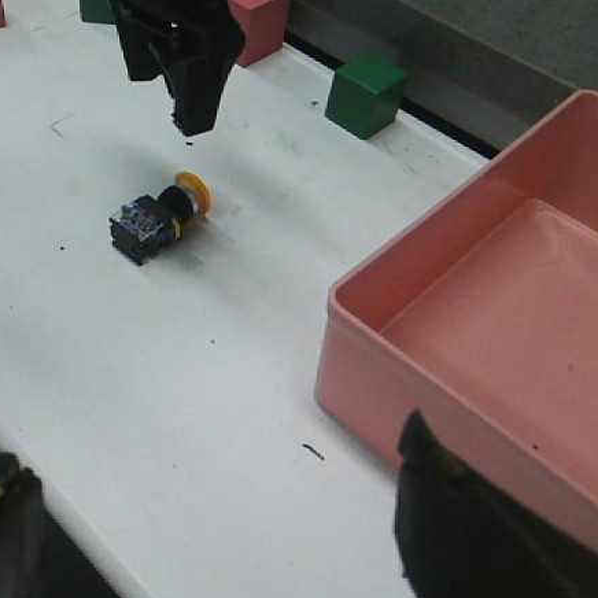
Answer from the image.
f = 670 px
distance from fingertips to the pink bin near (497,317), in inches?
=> 17.0
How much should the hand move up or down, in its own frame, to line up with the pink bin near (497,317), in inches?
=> 4.2 down
